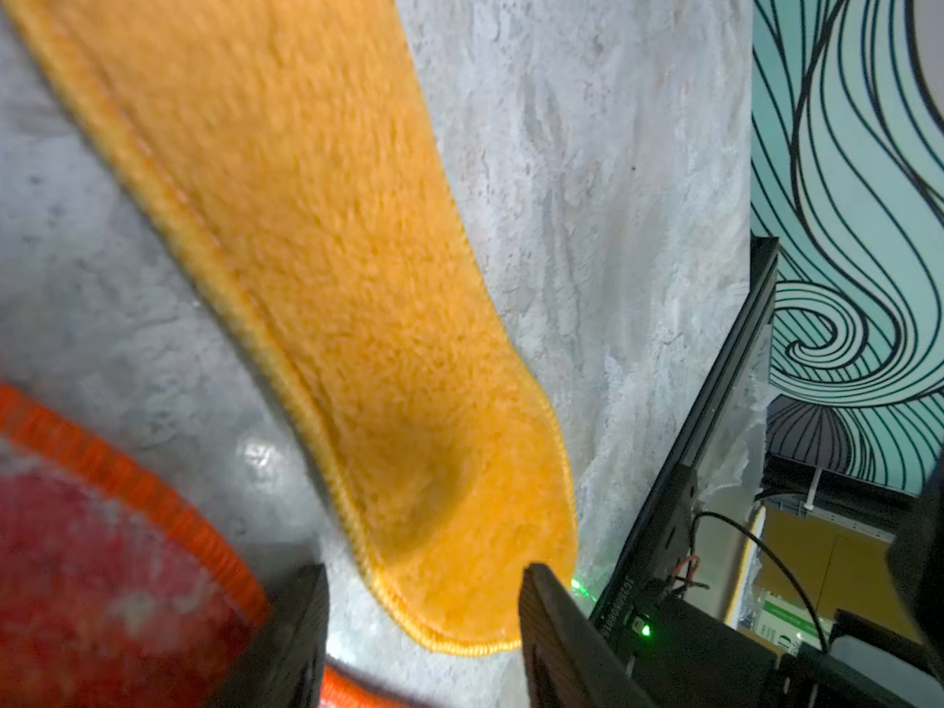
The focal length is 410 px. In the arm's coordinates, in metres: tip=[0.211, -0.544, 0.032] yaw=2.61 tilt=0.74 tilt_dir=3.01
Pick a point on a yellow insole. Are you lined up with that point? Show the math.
Yellow insole: at (245, 99)
Going straight down, the gripper lands at: (389, 552)
Offset right in the picture: about -0.027 m
Offset up in the picture: about 0.094 m
Picture right, in the arm's axes = (cos(yaw), sin(yaw)) = (cos(2.61), sin(2.61)) = (-0.862, 0.507)
Picture up, in the arm's axes = (-sin(yaw), cos(yaw)) = (-0.507, -0.862)
Move = offset right * picture right + offset up * picture up = -0.027 * (-0.862, 0.507) + 0.094 * (-0.507, -0.862) = (-0.024, -0.095) m
Goal = tip + move = (0.211, -0.544) + (-0.024, -0.095) = (0.187, -0.639) m
Length of the move = sqrt((-0.024)^2 + (-0.095)^2) = 0.098 m
Lined up (within 0.02 m)? 0.098 >= 0.02, so no
